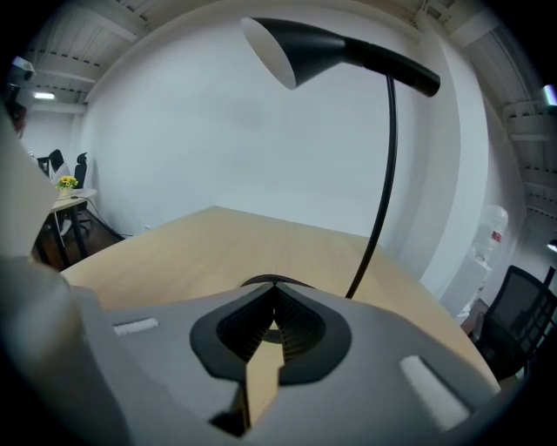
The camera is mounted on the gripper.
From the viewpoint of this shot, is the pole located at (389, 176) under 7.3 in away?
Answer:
yes
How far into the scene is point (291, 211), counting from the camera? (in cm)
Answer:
about 70.5 cm
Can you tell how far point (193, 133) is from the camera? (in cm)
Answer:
about 64.4 cm
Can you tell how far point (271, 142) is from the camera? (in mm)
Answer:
about 616 mm
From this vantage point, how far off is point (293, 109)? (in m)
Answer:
about 0.550 m
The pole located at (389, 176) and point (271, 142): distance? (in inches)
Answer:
about 25.0 in
